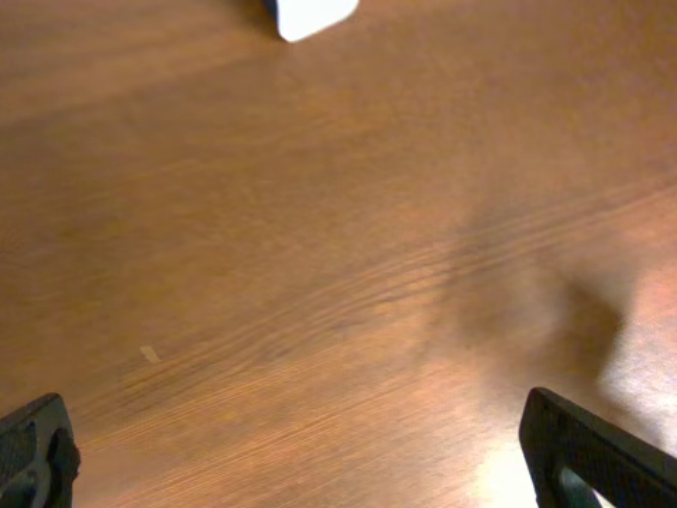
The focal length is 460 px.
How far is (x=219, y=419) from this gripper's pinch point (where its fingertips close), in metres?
0.30

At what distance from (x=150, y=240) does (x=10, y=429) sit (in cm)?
33.1

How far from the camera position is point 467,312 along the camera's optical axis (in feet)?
1.41

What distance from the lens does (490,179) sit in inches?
18.26

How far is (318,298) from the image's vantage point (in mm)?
404

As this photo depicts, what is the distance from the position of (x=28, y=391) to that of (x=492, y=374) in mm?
391

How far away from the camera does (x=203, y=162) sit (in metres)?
0.41

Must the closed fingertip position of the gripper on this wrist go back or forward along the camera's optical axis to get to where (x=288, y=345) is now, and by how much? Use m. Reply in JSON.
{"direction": "forward", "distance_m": 0.296}

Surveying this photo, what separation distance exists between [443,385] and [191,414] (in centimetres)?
21.8

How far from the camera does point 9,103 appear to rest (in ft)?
1.24

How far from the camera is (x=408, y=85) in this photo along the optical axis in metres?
0.47

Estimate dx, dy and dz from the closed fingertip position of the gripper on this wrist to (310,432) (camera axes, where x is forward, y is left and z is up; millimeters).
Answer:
(285, 14, -115)

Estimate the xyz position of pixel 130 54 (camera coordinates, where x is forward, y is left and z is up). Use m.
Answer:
(0.410, 0.194, 0.186)

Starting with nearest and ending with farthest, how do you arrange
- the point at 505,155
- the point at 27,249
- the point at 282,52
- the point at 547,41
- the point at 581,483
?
the point at 581,483
the point at 27,249
the point at 282,52
the point at 505,155
the point at 547,41

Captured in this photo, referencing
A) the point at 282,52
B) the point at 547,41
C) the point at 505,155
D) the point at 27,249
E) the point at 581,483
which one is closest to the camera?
the point at 581,483

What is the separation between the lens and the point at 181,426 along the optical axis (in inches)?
14.12

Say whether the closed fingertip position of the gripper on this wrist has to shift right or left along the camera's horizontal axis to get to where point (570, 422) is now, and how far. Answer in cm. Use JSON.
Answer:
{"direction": "right", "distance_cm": 5.0}

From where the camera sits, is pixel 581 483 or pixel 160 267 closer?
pixel 581 483

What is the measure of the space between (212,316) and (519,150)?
34.3cm

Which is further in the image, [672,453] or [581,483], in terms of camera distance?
[672,453]

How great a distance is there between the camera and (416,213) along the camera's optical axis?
1.443 feet

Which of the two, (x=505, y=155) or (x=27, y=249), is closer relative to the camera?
(x=27, y=249)

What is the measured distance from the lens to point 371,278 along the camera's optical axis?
16.44 inches

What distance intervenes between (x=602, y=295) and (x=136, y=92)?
0.48m

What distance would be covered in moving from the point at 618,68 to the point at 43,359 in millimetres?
639

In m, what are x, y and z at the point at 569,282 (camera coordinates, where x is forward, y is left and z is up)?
(0.459, -0.221, -0.028)

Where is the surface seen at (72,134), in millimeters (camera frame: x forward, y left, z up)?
(384, 235, 105)
